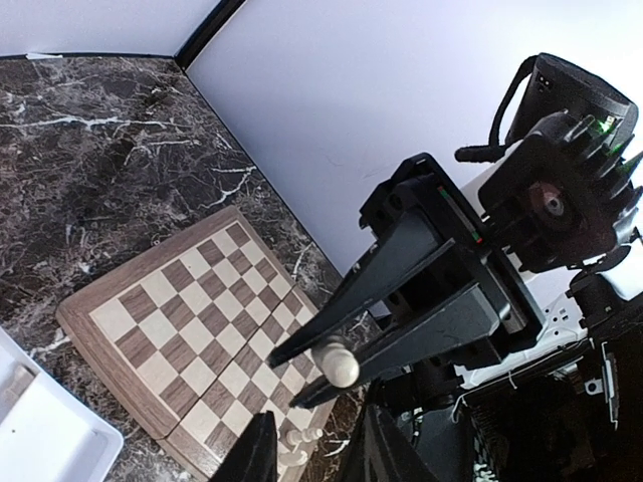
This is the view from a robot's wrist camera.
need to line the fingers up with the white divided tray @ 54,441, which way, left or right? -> left
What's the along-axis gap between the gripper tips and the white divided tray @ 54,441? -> 4.1 centimetres
